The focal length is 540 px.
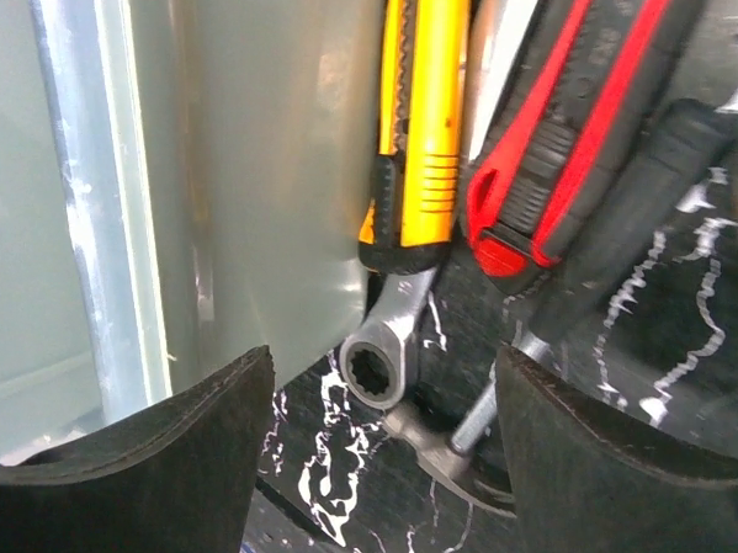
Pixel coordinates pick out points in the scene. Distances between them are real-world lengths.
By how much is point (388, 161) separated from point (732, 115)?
0.10 metres

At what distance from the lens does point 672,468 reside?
0.06 meters

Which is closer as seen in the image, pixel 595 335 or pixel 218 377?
pixel 218 377

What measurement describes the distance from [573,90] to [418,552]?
22.6 cm

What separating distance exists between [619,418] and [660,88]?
0.323 feet

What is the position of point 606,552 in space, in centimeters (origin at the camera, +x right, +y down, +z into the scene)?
(3.3, 3.8, 7.1)

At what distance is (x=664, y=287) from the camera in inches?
6.19

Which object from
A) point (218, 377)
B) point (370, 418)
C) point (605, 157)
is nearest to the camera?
point (218, 377)

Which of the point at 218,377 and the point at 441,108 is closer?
the point at 218,377

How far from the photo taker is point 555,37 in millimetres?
148

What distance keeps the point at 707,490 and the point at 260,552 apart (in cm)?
38.4

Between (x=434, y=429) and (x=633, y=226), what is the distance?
116mm

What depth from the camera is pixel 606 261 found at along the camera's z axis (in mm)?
157

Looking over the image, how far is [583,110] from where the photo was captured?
0.15 metres

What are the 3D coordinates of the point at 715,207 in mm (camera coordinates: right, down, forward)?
(96, -19, 143)

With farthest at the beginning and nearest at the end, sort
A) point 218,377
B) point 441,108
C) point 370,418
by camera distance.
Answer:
point 370,418 > point 441,108 > point 218,377

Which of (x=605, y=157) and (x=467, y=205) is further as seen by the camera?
(x=467, y=205)

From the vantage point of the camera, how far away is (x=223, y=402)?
0.10 metres

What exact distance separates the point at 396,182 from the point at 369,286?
0.06 m

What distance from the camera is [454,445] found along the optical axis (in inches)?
8.36

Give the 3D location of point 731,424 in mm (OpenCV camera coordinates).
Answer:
(110, 45, 155)

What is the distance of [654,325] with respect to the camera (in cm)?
16.2

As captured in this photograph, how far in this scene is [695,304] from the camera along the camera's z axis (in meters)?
0.15
